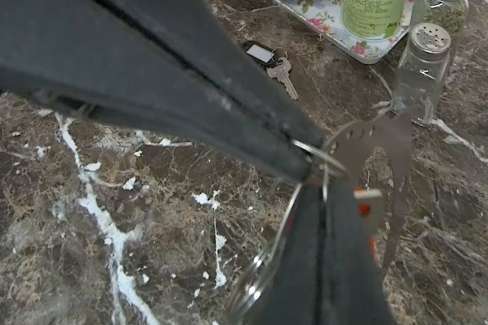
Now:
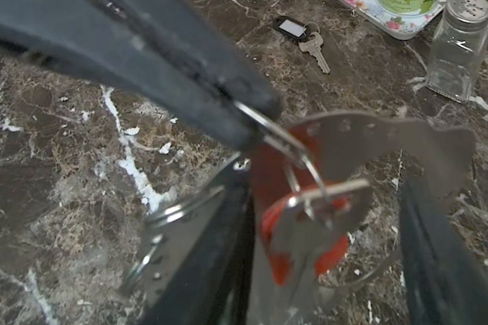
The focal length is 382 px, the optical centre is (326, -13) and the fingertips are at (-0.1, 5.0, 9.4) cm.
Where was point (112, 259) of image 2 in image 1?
[74, 306]
